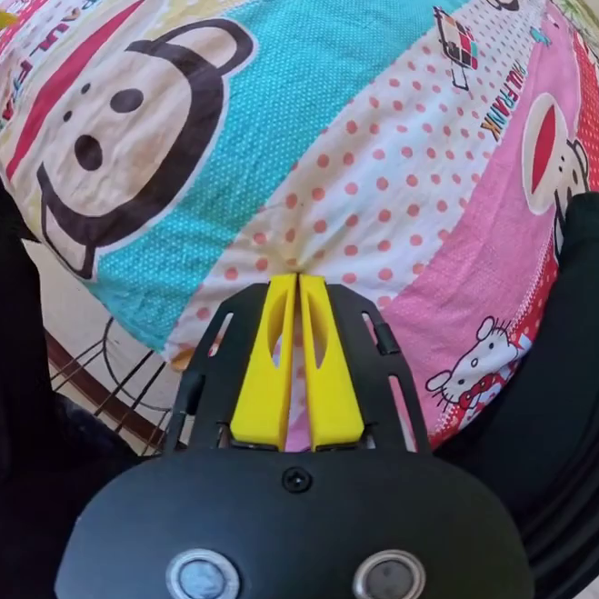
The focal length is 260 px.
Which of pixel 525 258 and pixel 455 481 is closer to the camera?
pixel 455 481

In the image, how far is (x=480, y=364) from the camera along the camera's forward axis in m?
0.164

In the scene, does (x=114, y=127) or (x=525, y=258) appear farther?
(x=525, y=258)

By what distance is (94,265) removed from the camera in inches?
4.66

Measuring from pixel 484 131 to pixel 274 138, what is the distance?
0.560ft

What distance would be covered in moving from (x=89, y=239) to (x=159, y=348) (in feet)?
0.266

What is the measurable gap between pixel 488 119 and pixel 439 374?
0.209 metres

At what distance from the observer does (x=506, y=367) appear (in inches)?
6.84

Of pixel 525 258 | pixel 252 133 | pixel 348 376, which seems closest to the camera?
pixel 348 376

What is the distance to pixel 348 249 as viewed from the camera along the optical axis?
0.142 meters

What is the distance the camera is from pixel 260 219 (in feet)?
0.434

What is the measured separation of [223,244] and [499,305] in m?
0.197

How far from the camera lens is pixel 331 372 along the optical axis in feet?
0.250

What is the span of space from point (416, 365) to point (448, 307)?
1.70 inches

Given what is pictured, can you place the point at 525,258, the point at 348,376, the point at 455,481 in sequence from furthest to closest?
the point at 525,258 → the point at 348,376 → the point at 455,481

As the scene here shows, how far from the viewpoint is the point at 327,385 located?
7.3 cm

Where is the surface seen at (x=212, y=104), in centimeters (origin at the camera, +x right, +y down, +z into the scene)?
(-4.7, -10.3, 10.7)

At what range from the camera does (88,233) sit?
0.112 m

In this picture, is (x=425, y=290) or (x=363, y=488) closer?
(x=363, y=488)

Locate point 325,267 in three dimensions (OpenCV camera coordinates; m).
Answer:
(0.015, -0.018, 0.143)

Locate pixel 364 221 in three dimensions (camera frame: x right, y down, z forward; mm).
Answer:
(37, -45, 140)

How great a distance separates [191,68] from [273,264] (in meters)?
0.125

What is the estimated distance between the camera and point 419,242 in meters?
0.144
